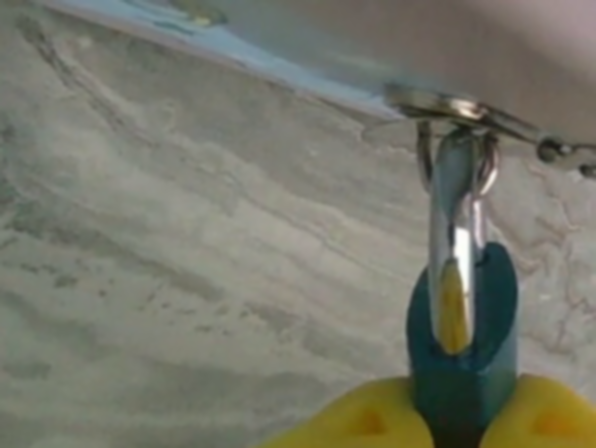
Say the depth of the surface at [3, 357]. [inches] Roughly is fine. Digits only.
5

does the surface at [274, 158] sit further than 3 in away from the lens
Yep

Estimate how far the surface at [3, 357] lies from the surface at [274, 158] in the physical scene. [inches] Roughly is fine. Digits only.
2

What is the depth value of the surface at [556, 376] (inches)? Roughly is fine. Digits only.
10

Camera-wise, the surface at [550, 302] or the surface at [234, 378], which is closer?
surface at [234, 378]

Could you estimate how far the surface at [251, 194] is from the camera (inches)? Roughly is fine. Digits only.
6

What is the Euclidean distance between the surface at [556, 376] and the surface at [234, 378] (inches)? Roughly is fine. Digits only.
5

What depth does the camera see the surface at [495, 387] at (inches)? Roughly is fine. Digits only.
3

